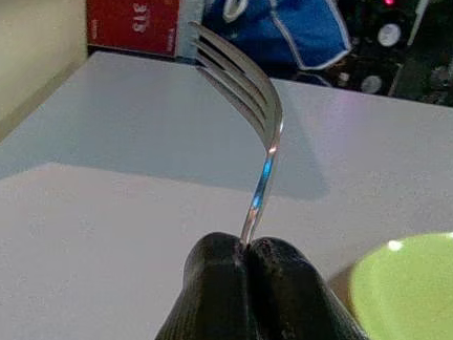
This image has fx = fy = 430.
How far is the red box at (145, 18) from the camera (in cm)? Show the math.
True size: about 14.4 cm
Opposite edges: (87, 10), (177, 23)
Size in the image = sqrt((177 - 87)^2 + (23 - 10)^2) = 91 px
Depth = focal length * true size / size in the image = 430 * 14.4 / 91 = 68.0 cm
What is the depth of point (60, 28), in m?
0.58
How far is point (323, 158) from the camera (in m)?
0.43
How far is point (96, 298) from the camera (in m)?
0.23
